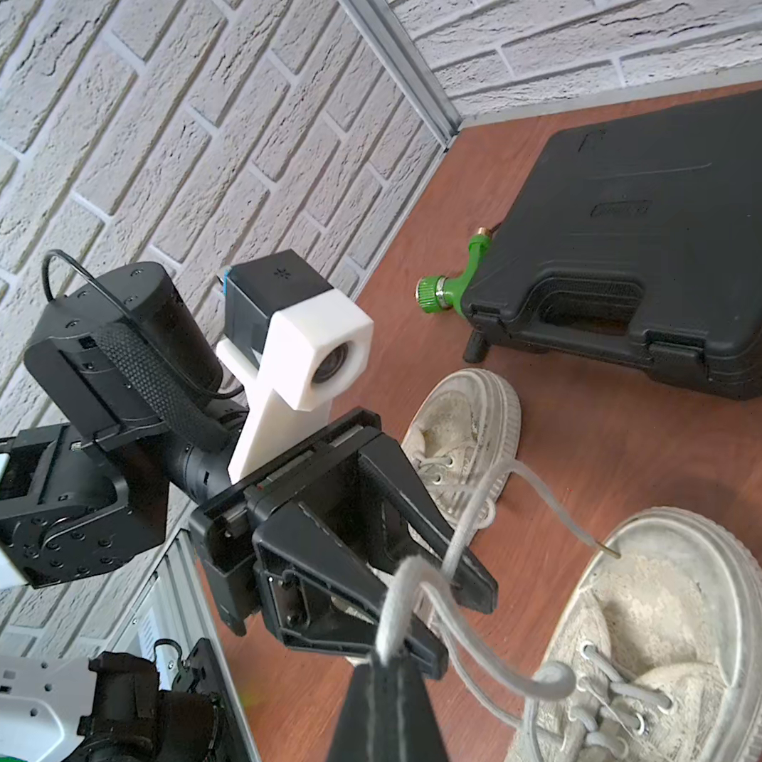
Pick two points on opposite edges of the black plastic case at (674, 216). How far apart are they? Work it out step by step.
Real size ~ 19.2 cm
Edge pixels: (652, 377), (690, 104)
Size in pixels = sqrt((690 - 652)**2 + (377 - 104)**2) = 276 px
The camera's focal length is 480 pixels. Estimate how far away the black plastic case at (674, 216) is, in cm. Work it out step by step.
Distance = focal length * real size / size in pixels = 480 * 19.2 / 276 = 33.4 cm
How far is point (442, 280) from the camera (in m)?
0.522
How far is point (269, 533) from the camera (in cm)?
19.1
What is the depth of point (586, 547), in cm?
32.5
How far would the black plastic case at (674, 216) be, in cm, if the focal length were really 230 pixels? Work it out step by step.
Distance = focal length * real size / size in pixels = 230 * 19.2 / 276 = 16.0 cm
